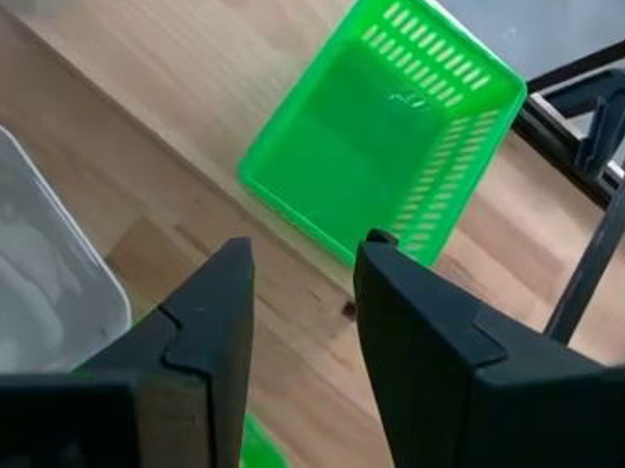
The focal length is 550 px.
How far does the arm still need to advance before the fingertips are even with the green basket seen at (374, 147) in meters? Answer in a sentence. The green basket seen at (374, 147) is 0.255 m ahead.
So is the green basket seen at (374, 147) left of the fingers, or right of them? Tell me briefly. Confirmed: right.
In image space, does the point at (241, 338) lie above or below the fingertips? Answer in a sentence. The point at (241, 338) appears below the fingertips in the image.
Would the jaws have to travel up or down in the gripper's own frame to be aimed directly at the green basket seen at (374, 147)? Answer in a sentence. To aim directly at the green basket seen at (374, 147), the end effector must shift, in its own frame, down.
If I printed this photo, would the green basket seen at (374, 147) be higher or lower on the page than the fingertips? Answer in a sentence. The green basket seen at (374, 147) is higher in the photo.
